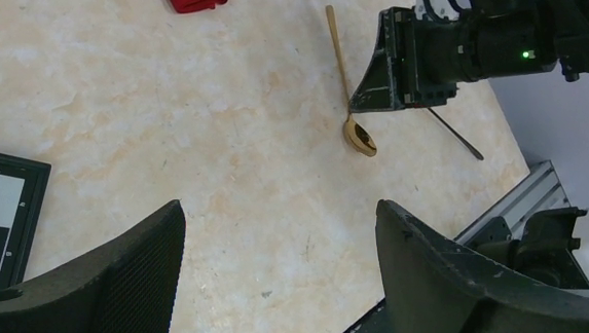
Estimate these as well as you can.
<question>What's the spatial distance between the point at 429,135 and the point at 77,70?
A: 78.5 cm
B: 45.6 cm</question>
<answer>B</answer>
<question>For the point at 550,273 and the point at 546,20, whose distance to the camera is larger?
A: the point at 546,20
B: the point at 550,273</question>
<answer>B</answer>
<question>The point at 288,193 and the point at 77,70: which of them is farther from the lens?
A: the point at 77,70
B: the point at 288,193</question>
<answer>B</answer>
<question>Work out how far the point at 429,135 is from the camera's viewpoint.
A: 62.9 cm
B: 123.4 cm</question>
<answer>A</answer>
